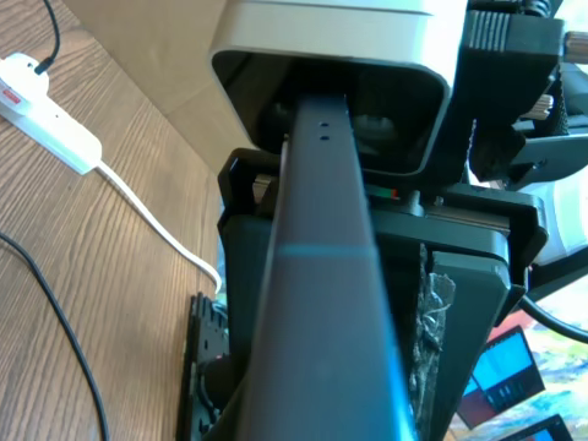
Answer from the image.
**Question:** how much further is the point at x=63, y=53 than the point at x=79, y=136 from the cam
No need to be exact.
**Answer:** 11 centimeters

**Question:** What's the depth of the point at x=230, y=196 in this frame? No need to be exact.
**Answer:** 14 centimeters

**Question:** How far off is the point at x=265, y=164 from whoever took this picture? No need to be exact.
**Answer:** 13 centimeters

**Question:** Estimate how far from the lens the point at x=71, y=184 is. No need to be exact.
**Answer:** 50 centimeters

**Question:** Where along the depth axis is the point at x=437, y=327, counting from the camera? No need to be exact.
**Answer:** 10 centimeters

